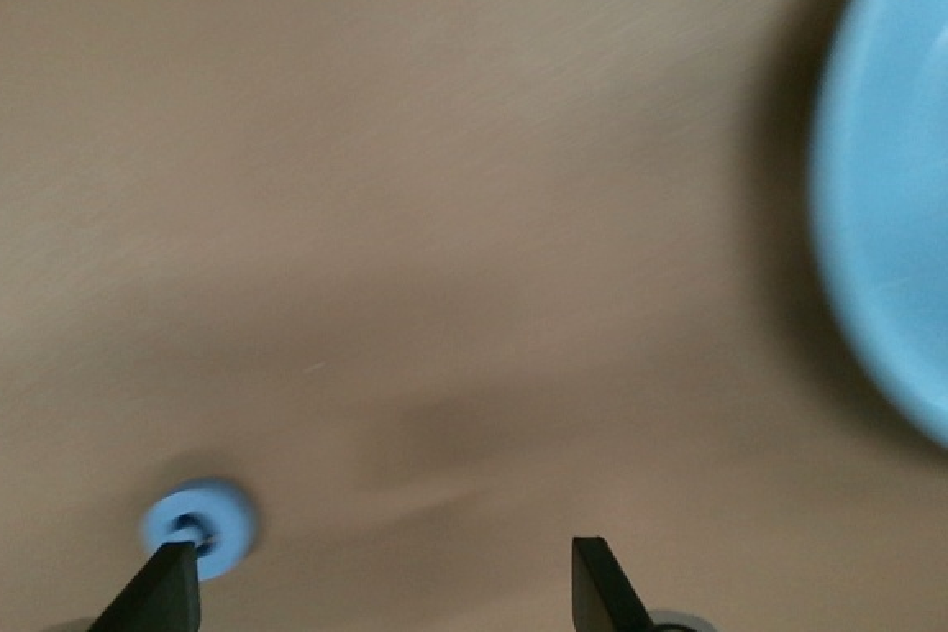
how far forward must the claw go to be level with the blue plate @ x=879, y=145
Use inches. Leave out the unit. 0.8
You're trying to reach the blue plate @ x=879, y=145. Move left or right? right
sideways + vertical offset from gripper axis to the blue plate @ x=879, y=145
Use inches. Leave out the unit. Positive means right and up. [5.3, 4.2]
